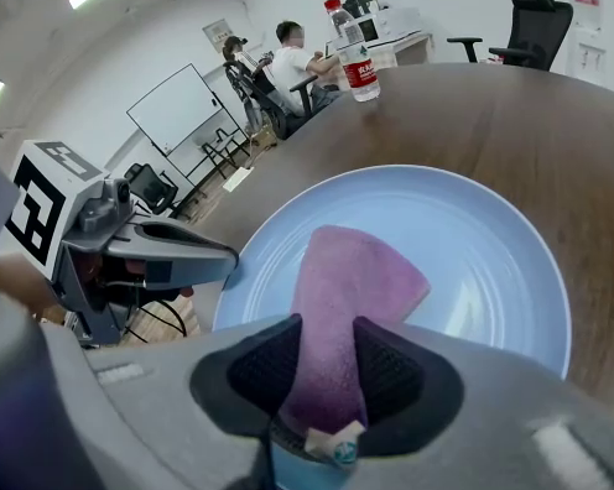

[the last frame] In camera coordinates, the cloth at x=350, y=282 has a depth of 11.0cm.
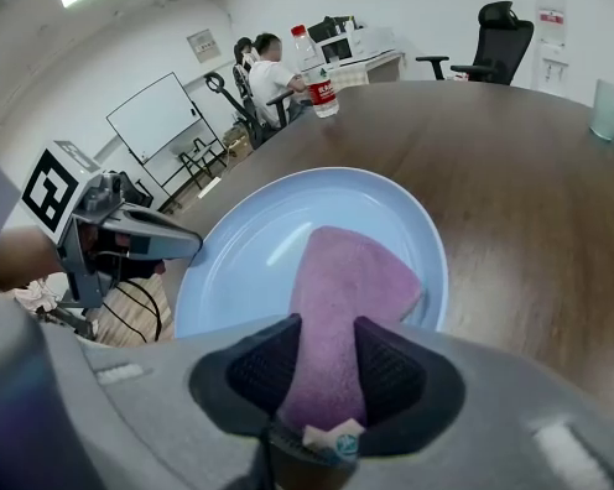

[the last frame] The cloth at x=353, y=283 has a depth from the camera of 11.0cm.
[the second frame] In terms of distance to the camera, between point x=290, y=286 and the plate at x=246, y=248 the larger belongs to the plate at x=246, y=248.
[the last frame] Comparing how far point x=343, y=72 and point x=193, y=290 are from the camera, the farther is point x=343, y=72.
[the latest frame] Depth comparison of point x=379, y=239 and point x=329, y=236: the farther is point x=379, y=239.
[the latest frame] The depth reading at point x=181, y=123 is 240.8cm.
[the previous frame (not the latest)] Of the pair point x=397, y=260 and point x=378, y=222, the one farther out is point x=378, y=222.
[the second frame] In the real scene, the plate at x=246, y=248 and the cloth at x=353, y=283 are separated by 15.9cm, point to point.
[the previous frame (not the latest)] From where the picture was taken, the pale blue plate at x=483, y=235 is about 10.4cm away.
